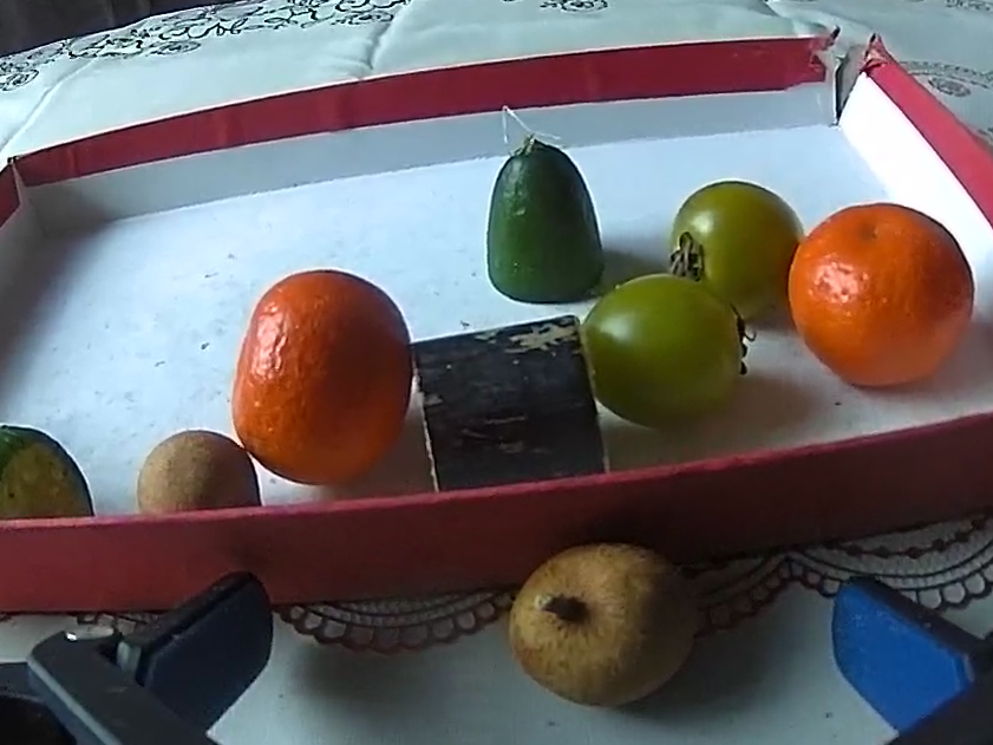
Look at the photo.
1. If a plate must go to the left of both the dark green fruit @ (x=544, y=227) and the small brown fruit @ (x=196, y=475) in the image, which one must it go beside, the dark green fruit @ (x=544, y=227) or the small brown fruit @ (x=196, y=475)?
The small brown fruit
2. If the image were rotated by 180 degrees, would the small brown fruit @ (x=196, y=475) lie to the left or right of the dark block @ (x=513, y=407)?
Right
3. If depth is the z coordinate along the optical axis, pointing away from the lens, is the depth of the brown pear-like fruit @ (x=603, y=622) lower than that of the dark green fruit @ (x=544, y=227)?
Yes
